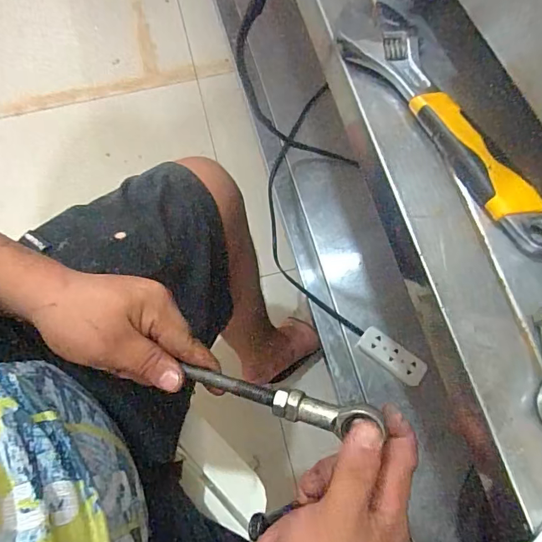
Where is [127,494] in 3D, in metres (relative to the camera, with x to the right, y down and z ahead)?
(-0.114, 0.178, 0.354)

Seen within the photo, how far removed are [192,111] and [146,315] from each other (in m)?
1.039

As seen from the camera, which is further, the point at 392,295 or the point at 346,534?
the point at 392,295

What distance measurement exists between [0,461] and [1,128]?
1.202 metres

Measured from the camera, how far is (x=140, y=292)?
326mm

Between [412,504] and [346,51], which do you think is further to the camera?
[412,504]

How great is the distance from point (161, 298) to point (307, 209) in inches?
21.10

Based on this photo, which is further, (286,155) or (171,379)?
(286,155)

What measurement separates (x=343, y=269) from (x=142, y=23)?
1.126 meters

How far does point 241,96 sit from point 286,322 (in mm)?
627

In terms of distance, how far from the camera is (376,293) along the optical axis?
0.754 metres

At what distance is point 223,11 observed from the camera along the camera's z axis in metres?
1.036

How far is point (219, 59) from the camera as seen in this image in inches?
51.75

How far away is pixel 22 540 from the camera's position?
26.2 cm

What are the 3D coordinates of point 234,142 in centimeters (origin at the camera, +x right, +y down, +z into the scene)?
(-9.6, -34.0, 119.8)

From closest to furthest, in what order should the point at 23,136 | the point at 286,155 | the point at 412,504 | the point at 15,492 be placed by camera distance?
the point at 15,492 < the point at 412,504 < the point at 286,155 < the point at 23,136

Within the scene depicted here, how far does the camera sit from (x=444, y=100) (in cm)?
27.4

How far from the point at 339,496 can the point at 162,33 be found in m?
1.487

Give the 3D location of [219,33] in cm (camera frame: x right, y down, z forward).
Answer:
(-14.7, -68.2, 131.3)

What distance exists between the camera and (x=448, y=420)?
27.11 inches

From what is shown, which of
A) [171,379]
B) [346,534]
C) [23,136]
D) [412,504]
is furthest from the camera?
[23,136]

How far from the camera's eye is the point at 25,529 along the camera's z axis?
0.265m

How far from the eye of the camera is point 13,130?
48.27 inches
